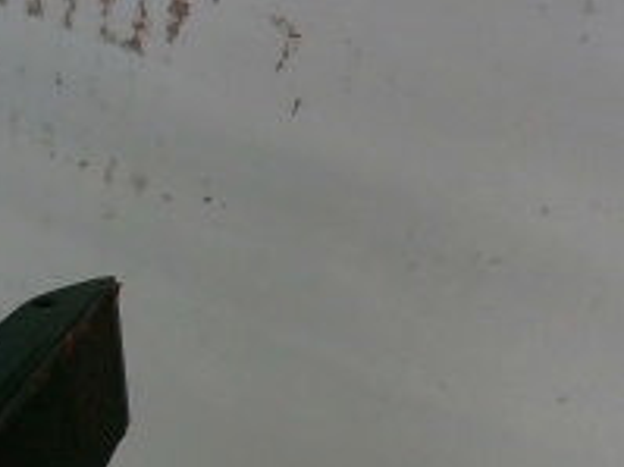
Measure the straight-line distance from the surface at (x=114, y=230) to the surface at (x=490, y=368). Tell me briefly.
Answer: About 14.2 centimetres.
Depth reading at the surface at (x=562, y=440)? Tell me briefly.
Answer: Estimated at 24.0 centimetres.
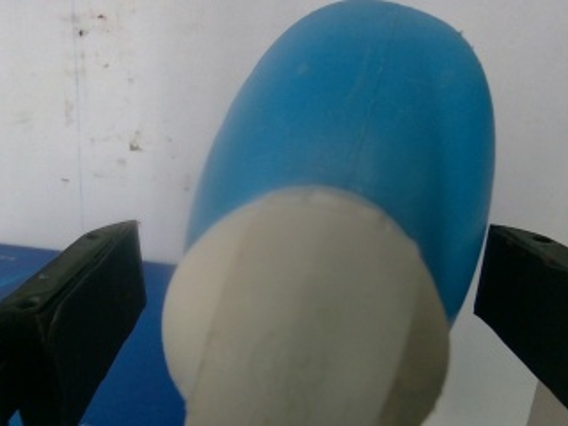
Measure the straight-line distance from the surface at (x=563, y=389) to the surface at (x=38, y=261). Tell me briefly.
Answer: About 26.4 centimetres.
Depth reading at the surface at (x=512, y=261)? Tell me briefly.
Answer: Estimated at 8.9 centimetres.
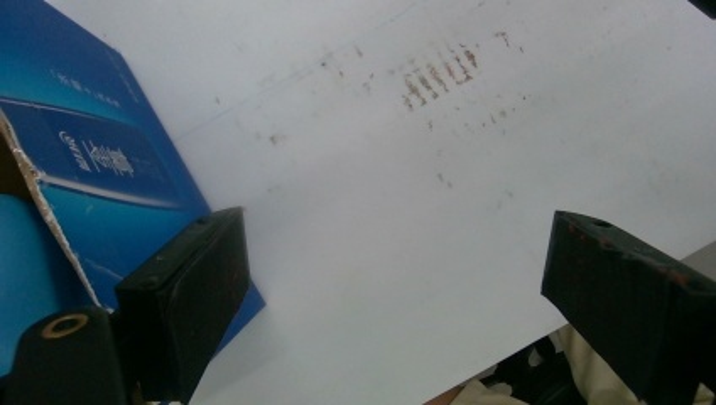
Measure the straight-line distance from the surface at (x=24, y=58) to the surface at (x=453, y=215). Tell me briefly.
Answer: About 28.8 centimetres.
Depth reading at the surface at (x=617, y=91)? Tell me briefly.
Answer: Estimated at 31.8 centimetres.
